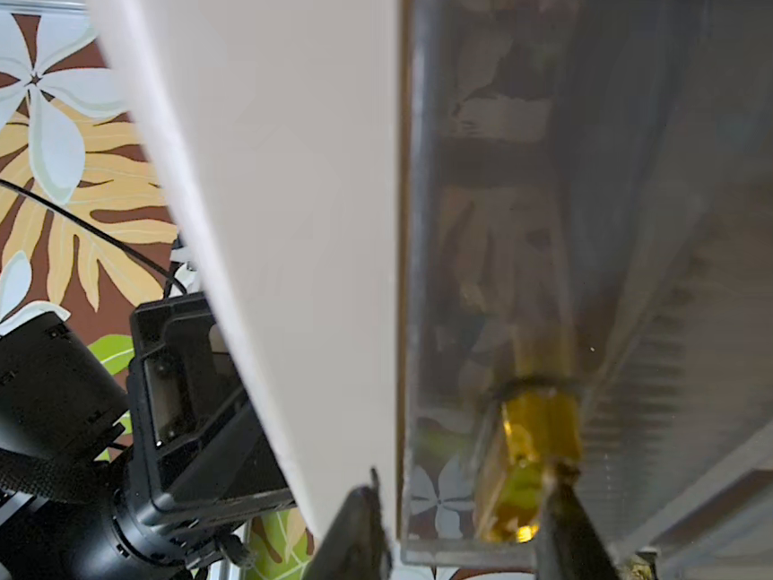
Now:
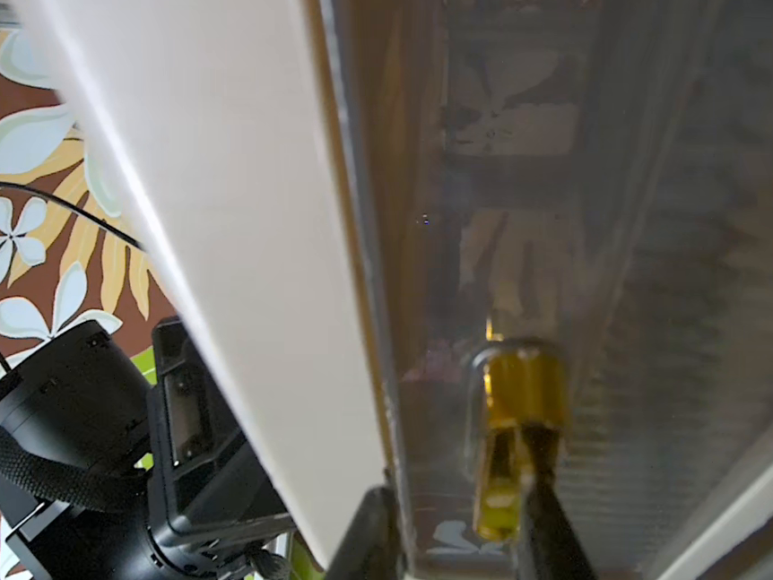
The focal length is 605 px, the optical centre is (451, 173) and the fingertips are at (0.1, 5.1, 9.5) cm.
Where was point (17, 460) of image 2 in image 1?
out of view
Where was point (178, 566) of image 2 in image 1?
[144, 555]
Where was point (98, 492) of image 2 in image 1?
[62, 483]
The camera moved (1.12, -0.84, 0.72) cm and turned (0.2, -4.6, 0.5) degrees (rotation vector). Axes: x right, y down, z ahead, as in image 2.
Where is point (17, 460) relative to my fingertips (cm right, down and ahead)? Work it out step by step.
In image 1: out of view, so can't triangulate
Estimated depth ≈ 26.5 cm
Right of the camera ≈ -19.1 cm
Down from the camera ≈ 11.8 cm
Offset = (right, down, depth) - fingertips = (-19.1, 11.8, 26.5) - (0.1, 5.1, 9.5) = (-19.2, 6.7, 17.0) cm
Between the fingers? no
